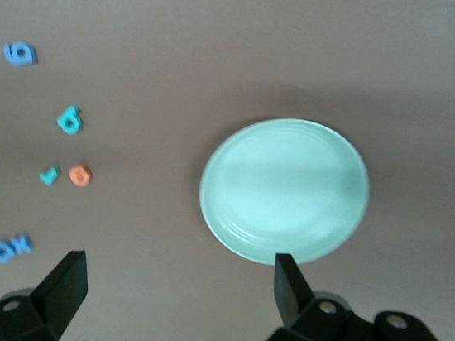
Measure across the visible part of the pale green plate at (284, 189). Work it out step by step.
Actual span ≈ 19.9 cm
Edges: (200, 192), (368, 192)
Span in pixels = 368 - 200 = 168 px
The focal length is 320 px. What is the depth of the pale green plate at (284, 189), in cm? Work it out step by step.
Distance from the camera = focal length * actual span / span in pixels = 320 * 19.9 / 168 = 37.9 cm
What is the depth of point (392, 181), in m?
0.395
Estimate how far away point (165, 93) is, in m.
0.380
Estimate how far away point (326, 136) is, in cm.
36.9
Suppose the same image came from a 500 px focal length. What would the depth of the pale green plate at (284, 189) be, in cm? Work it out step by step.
Distance from the camera = focal length * actual span / span in pixels = 500 * 19.9 / 168 = 59.2 cm
